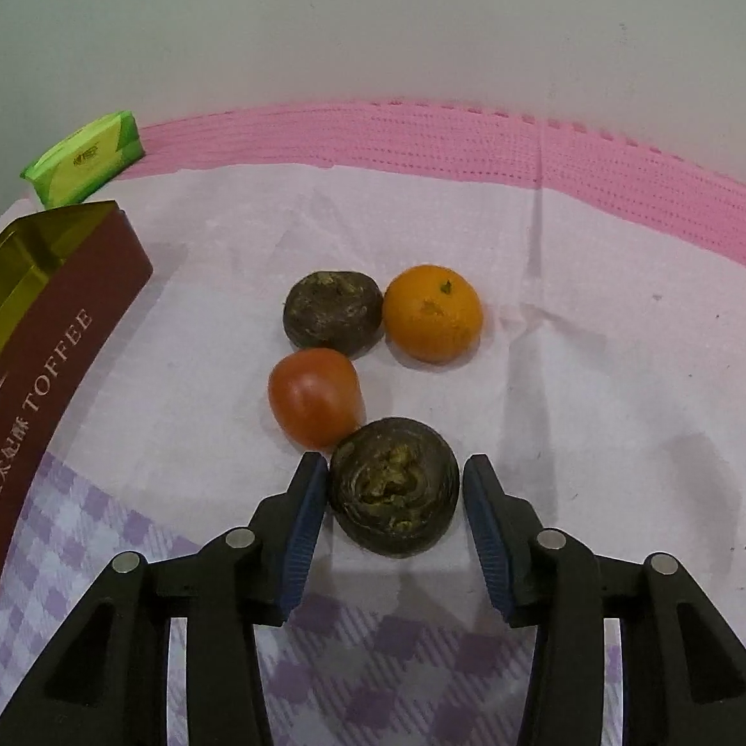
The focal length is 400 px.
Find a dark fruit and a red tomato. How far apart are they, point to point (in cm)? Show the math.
Dark fruit: at (393, 492), depth: about 9.8 cm
Red tomato: at (315, 397), depth: about 12.2 cm
Difference in the image plane: about 3.3 cm
Depth difference = 12.2 - 9.8 = 2.4 cm
Straight-line distance = sqrt(difference in the image plane^2 + depth difference^2) = sqrt(3.3^2 + 2.4^2) = 4.1 cm
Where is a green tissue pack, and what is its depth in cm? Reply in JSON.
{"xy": [102, 149], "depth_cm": 28.2}
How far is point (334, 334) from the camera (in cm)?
14.7
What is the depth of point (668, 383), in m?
0.141
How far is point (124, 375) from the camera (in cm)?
15.9
